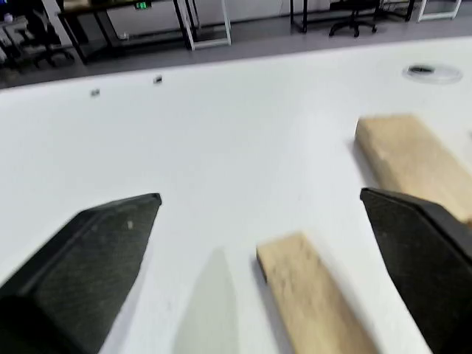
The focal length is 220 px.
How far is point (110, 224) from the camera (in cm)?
6.5
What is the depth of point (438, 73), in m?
0.291
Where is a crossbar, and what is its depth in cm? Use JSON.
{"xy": [313, 295], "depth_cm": 10.0}
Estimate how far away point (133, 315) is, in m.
0.114
